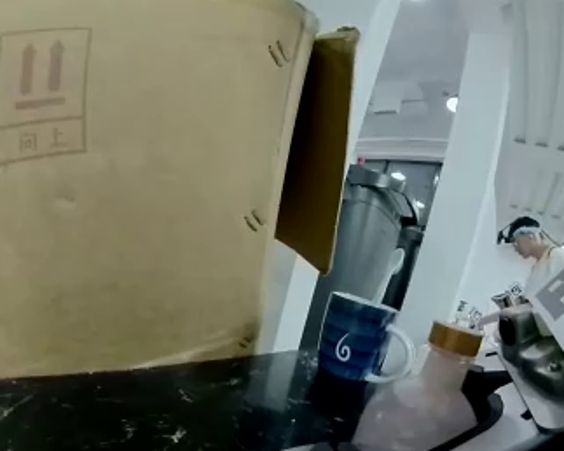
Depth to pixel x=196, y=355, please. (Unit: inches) 8.8 in.
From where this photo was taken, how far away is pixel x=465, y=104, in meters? 1.261 m.
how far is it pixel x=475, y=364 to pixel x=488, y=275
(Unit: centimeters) 536.9 cm.
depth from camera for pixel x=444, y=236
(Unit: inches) 44.6 in.
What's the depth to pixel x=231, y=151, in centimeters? 19.3 cm.
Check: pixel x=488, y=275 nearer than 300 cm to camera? No.
